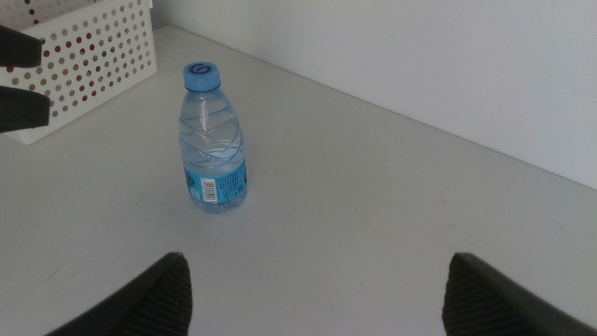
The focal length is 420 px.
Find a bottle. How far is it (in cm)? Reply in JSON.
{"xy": [213, 140], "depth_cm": 40.8}
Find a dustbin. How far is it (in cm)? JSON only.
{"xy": [94, 56], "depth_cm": 57.7}
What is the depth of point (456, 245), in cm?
45.0
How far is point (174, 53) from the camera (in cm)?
76.3
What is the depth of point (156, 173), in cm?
52.5
